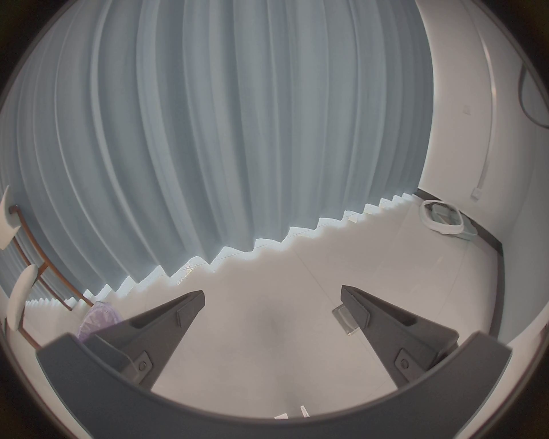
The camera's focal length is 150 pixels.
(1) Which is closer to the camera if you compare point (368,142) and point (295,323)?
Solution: Point (295,323)
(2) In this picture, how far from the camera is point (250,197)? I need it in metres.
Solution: 0.628 m
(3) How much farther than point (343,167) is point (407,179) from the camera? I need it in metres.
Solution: 0.292 m
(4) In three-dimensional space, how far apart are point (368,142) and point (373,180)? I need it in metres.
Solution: 0.285 m
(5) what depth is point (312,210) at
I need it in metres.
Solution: 0.787 m
